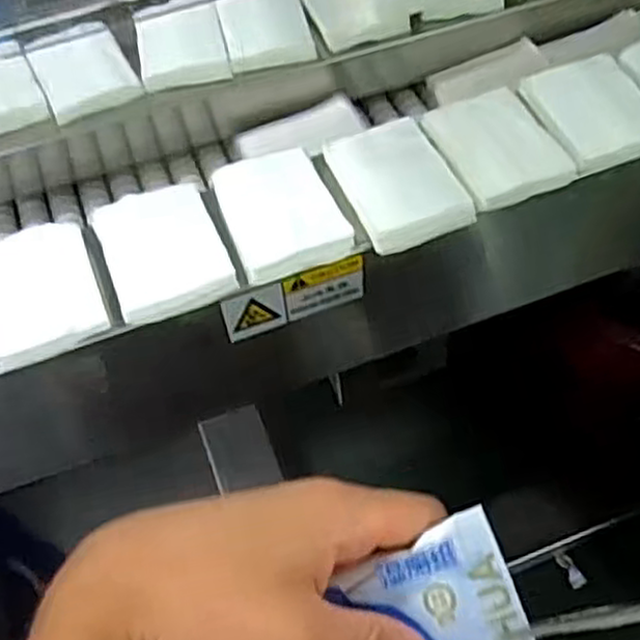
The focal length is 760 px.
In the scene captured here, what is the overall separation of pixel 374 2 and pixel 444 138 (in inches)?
6.18

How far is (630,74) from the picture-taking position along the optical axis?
578 mm

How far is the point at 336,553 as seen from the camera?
0.301m

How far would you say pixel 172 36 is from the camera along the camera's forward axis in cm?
63.3

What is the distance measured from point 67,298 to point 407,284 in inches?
28.51

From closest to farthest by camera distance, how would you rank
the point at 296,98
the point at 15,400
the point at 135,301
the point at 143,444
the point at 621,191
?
the point at 135,301, the point at 296,98, the point at 621,191, the point at 15,400, the point at 143,444

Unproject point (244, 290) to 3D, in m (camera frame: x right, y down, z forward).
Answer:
(-0.050, -0.019, 0.500)

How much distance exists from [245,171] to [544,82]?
24.1cm

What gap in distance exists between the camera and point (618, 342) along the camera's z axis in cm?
121.5

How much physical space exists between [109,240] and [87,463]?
2.331ft

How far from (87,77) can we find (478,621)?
0.503 m

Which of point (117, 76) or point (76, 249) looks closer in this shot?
point (76, 249)

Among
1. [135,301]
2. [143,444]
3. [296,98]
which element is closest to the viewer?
[135,301]

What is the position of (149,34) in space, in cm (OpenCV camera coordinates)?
(-14.3, -24.0, 63.5)

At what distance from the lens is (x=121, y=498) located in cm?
116.9

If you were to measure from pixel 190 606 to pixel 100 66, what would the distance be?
0.477 metres

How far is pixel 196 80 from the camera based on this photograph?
62.6 cm

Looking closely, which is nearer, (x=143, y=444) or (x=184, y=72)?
(x=184, y=72)

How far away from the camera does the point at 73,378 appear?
113.1 centimetres

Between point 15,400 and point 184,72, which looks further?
point 15,400

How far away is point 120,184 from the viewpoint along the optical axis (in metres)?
0.664

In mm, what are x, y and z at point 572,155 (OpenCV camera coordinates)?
(177, -116, 535)

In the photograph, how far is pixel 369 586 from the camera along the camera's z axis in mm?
316
